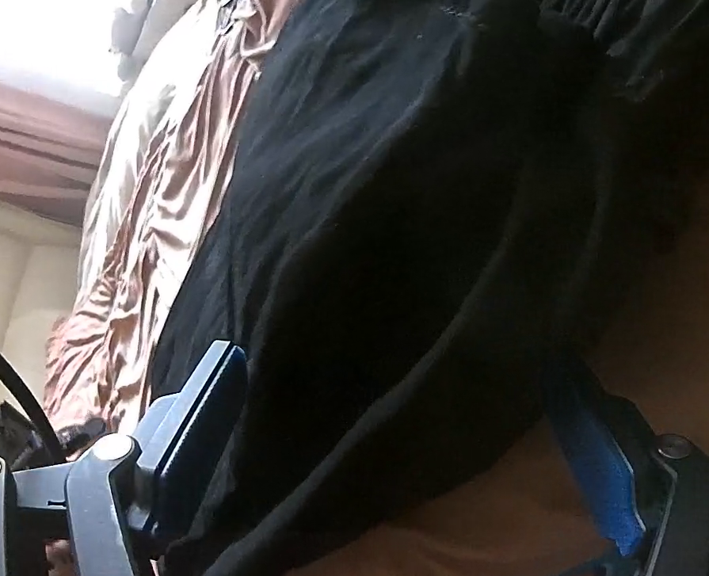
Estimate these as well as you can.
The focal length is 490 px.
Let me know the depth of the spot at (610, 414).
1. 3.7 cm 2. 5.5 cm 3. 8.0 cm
3.
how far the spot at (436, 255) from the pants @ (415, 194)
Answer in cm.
1.3 cm
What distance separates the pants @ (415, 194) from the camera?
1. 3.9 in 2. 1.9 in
1.
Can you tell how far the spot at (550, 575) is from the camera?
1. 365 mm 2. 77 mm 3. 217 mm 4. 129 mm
4.
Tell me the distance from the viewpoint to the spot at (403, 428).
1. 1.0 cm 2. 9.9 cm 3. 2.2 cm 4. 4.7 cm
2.
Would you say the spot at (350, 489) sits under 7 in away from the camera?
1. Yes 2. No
1.
